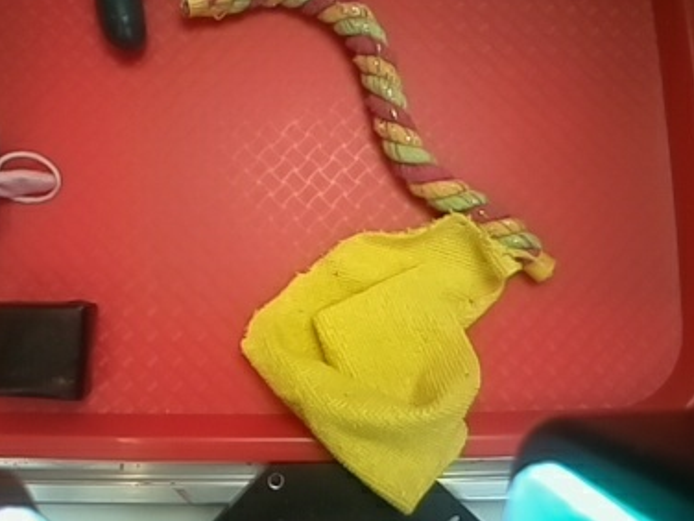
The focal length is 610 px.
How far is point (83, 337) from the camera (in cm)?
27.0
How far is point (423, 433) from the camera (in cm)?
24.7
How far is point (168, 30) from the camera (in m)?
0.297
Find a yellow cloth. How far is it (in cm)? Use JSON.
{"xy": [360, 344], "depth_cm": 26.9}
